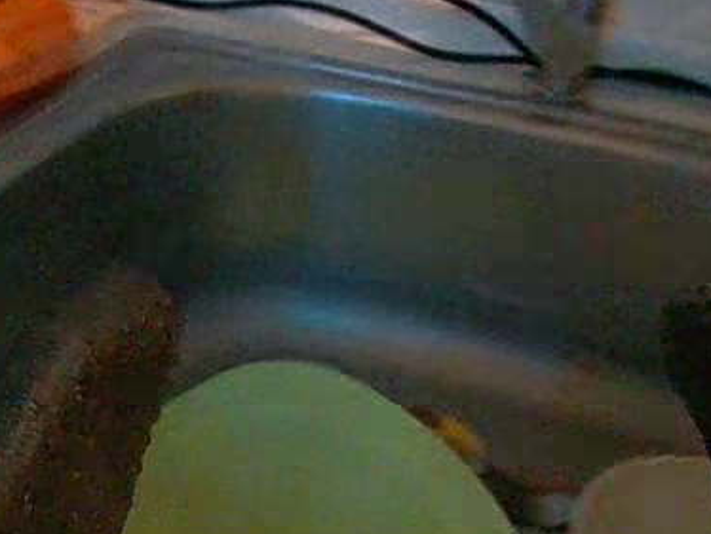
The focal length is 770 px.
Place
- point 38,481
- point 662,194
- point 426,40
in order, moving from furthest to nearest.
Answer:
point 426,40 → point 662,194 → point 38,481

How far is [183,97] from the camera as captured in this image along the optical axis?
418 millimetres

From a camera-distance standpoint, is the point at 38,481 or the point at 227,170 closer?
the point at 38,481

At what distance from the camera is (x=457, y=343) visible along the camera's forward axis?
1.628ft

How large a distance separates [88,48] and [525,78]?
263 millimetres

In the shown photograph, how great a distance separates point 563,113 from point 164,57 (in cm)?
23.7

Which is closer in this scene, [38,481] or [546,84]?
[38,481]

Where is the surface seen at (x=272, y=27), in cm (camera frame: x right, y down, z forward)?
(-5.4, -15.8, 50.1)

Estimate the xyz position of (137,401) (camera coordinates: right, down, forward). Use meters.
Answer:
(-0.024, 0.015, 0.086)

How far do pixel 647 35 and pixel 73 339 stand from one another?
1.613 ft

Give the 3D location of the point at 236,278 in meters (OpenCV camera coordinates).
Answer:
(-0.073, 0.007, 0.480)

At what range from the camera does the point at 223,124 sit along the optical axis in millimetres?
435

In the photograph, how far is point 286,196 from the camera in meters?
0.47

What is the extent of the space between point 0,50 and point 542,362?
36.0cm

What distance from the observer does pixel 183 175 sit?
1.407 ft

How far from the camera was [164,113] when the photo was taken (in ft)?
1.35

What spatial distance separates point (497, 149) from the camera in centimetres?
44.2

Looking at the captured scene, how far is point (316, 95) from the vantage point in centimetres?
44.1

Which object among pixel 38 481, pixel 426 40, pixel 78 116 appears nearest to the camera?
pixel 38 481

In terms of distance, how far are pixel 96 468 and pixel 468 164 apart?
39.2cm

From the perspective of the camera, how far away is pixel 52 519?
0.224ft

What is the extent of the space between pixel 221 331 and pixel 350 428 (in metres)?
0.10

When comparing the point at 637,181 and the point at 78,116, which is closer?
the point at 78,116
